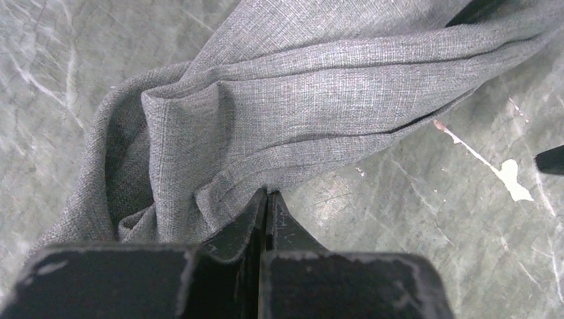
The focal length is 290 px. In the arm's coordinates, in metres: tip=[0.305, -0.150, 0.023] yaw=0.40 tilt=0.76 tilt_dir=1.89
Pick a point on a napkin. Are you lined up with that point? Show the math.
Napkin: pixel (299, 100)
Going straight down, the gripper lands at: (268, 188)
Offset right in the picture ≈ 0.012 m
Offset up in the picture ≈ 0.047 m
Picture right, in the arm's axes = (cos(yaw), sin(yaw)) = (cos(0.40), sin(0.40)) = (0.921, 0.389)
Picture up, in the arm's axes = (-sin(yaw), cos(yaw)) = (-0.389, 0.921)
Move = offset right × picture right + offset up × picture up = 0.012 × (0.921, 0.389) + 0.047 × (-0.389, 0.921) = (-0.007, 0.048) m
New position = tip + move = (0.305, -0.150) + (-0.007, 0.048) = (0.298, -0.102) m
Length of the move = √((-0.007)² + 0.048²) = 0.049 m
Lined up (within 0.02 m)? 0.049 ≥ 0.02, so no
